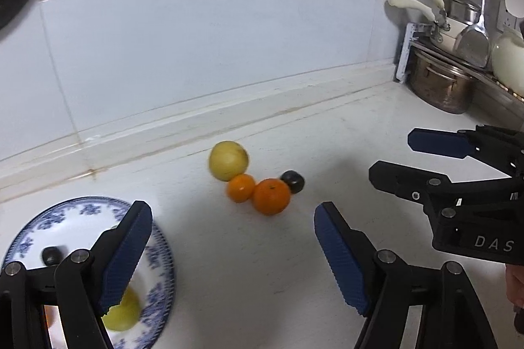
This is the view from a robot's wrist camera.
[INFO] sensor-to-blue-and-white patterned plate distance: 25.2 cm
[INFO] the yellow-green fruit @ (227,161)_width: 4.8 cm
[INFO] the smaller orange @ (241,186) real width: 3.4 cm
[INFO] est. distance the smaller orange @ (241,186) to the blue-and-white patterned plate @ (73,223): 20.7 cm
